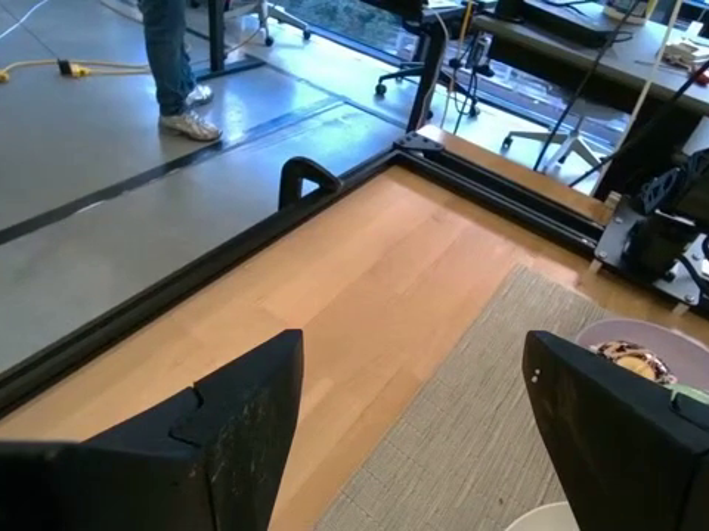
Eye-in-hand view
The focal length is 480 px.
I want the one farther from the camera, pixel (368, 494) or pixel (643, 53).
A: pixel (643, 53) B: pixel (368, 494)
A
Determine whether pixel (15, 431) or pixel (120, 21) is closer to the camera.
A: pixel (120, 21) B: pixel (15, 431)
B
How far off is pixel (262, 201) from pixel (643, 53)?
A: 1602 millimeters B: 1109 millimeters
A
